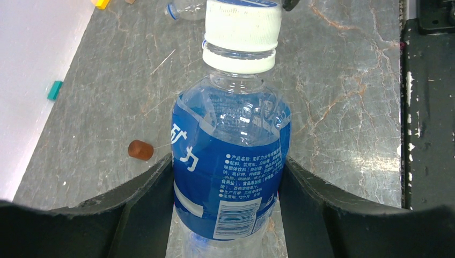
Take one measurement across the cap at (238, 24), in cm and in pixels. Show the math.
True size ≈ 2.8 cm
Endpoints: (205, 23), (280, 27)
Size in pixels = √((280 − 205)² + (27 − 23)²) = 75 px
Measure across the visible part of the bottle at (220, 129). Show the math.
True size ≈ 6.0 cm
Endpoints: (171, 129), (290, 129)
Size in pixels = 290 − 171 = 119 px
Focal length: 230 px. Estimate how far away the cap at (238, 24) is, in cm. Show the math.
Depth = focal length × true size ÷ size in pixels = 230 × 2.8 ÷ 75 = 8.6 cm
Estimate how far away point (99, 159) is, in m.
0.436
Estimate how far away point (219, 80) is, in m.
0.095
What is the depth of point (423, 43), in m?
0.284
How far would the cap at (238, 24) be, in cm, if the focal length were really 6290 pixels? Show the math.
Depth = focal length × true size ÷ size in pixels = 6290 × 2.8 ÷ 75 = 234.8 cm
